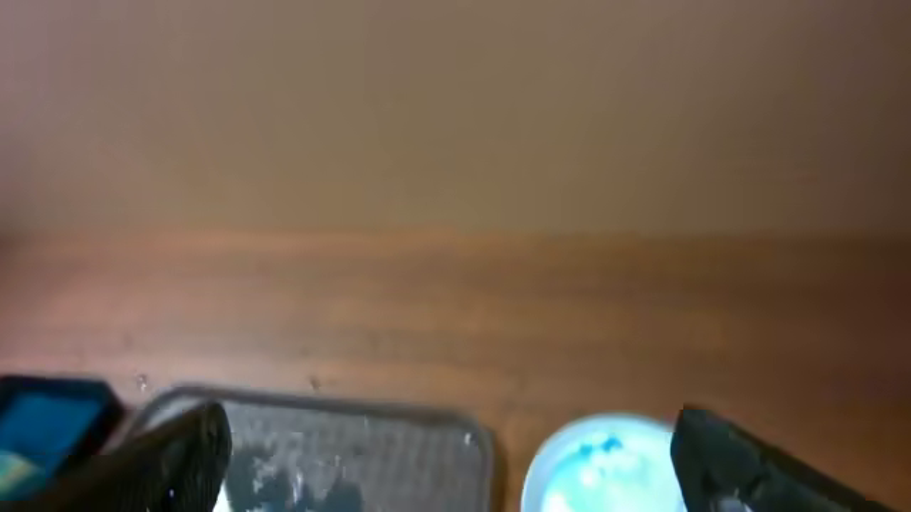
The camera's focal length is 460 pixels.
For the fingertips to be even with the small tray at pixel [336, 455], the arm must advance 264 millimeters.
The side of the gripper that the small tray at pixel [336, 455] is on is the left.
